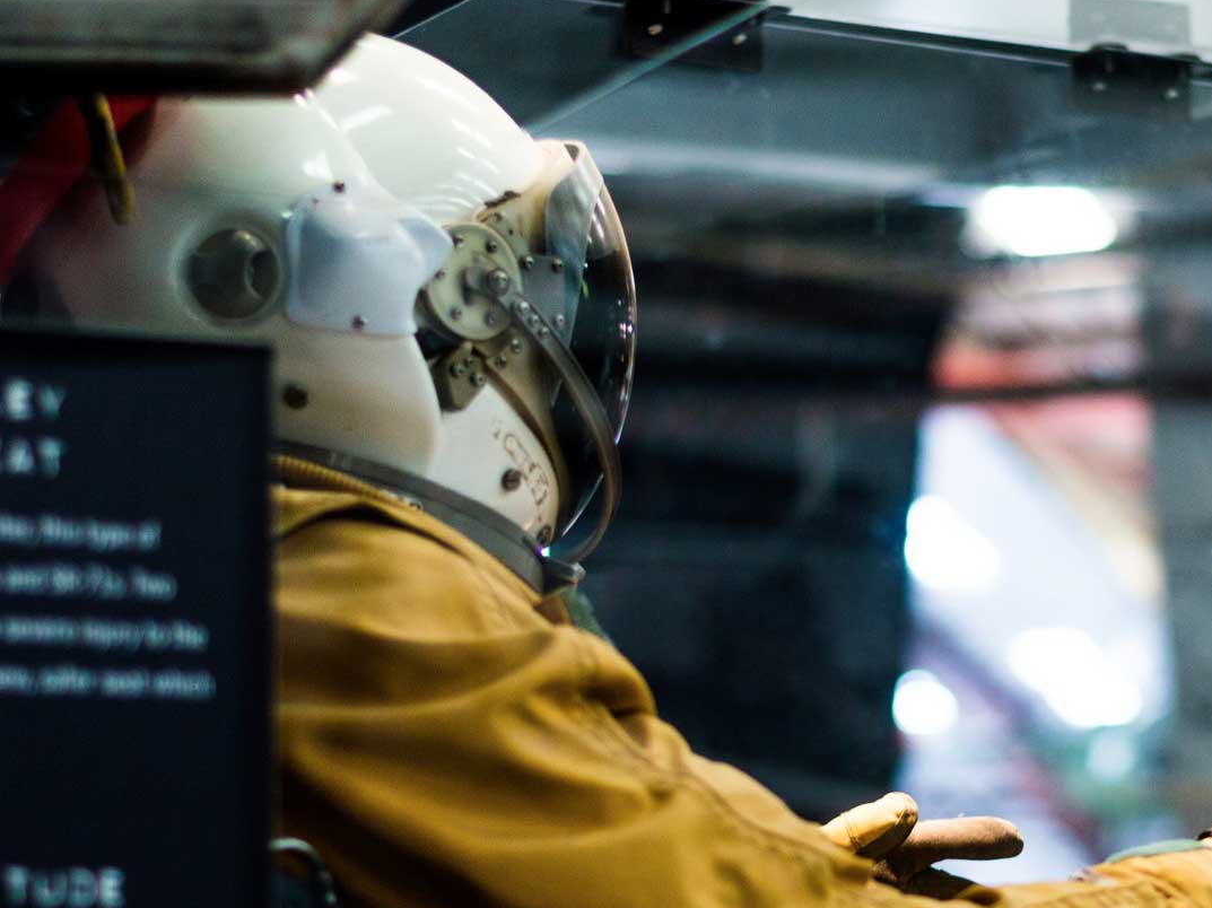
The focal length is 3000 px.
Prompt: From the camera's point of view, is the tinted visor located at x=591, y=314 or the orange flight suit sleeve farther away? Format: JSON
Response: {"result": "tinted visor"}

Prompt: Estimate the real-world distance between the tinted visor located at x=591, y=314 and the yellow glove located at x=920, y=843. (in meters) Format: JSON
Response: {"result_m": 0.38}

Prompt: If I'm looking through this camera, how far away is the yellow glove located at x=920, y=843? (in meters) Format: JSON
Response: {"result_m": 1.84}

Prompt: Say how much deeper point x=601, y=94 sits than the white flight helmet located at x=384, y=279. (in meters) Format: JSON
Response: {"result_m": 0.64}

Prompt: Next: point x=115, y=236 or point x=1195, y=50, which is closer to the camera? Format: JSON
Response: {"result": "point x=115, y=236"}

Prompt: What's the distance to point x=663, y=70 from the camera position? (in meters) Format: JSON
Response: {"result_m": 2.23}

